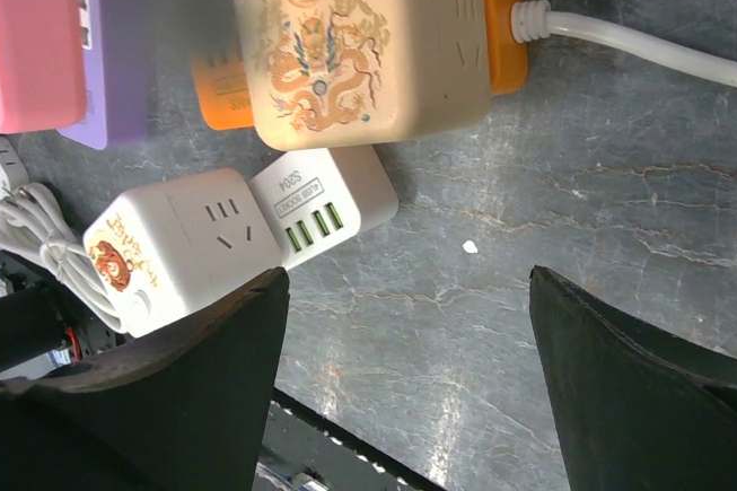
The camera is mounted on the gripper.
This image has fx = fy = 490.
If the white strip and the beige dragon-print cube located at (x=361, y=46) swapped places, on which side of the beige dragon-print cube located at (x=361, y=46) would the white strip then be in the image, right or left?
right
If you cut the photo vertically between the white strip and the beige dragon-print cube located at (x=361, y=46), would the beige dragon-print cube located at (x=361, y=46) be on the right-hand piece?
yes
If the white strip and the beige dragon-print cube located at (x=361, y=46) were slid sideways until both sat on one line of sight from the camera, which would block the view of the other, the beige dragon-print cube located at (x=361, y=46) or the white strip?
the beige dragon-print cube
